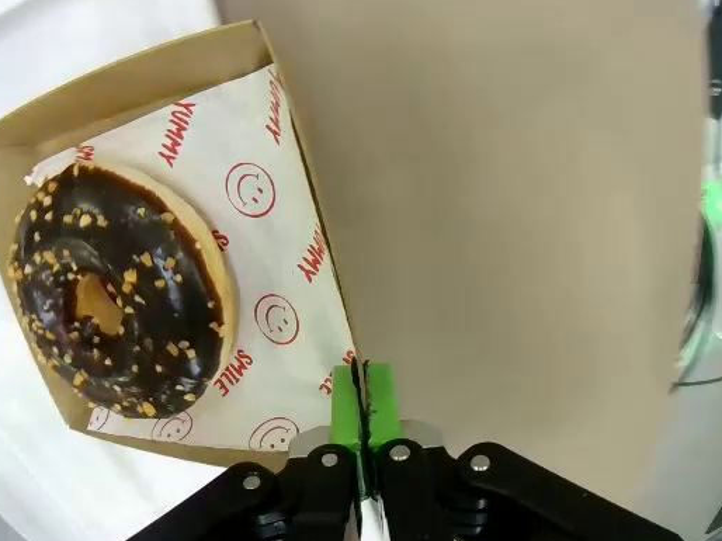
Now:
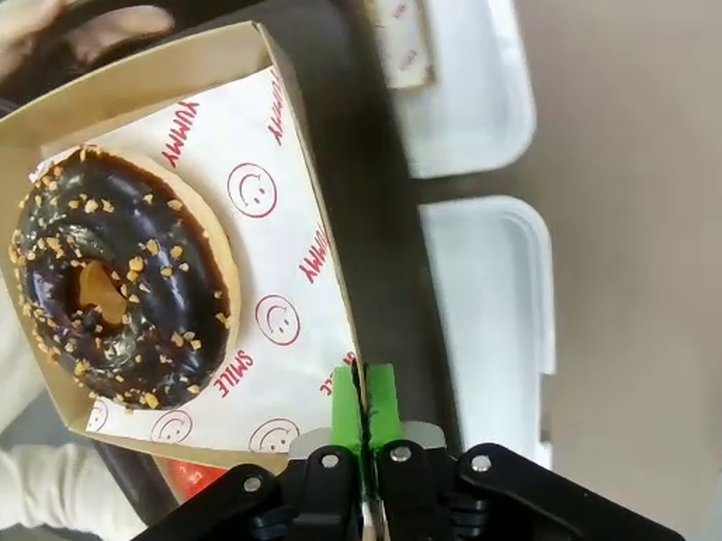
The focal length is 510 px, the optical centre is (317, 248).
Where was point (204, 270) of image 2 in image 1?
moved
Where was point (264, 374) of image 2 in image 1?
moved
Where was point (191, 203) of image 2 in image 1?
moved
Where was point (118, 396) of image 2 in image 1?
moved
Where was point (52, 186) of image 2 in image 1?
moved
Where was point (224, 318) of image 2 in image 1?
moved
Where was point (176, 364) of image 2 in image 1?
moved
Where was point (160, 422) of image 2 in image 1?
moved
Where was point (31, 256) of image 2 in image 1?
moved
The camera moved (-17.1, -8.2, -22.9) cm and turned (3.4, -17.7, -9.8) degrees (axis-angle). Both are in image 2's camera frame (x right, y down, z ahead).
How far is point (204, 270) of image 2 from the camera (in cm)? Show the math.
Same point in image 1: it moved, so can't triangulate
Depth by eye ~ 13.9 cm
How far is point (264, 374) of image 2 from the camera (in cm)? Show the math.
Same point in image 1: it moved, so can't triangulate
Depth by eye ~ 15.7 cm
